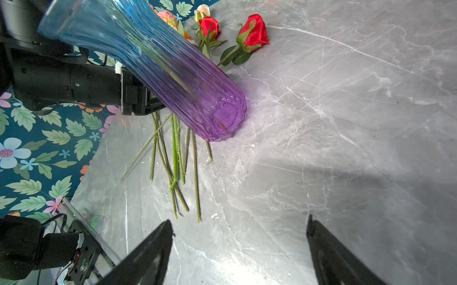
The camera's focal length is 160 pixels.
A pointer held at the vase should indicate the red rose at <253, 37>. Which way in the image does it aim horizontally, left or right?
1: left
2: right
2

With col = 1 - int(2 * x / width), which index would the vase get, column 0 or column 1?
1: column 1
2: column 0
1

To make the vase as far from the camera as the red rose at <253, 37>, which way would the vase need to move, away from the camera or toward the camera?
1: away from the camera
2: toward the camera
1

For which would a laser rangefinder at the camera measure a shorter light flight time: the red rose at <253, 37> or the vase?
1: the vase
2: the red rose
1

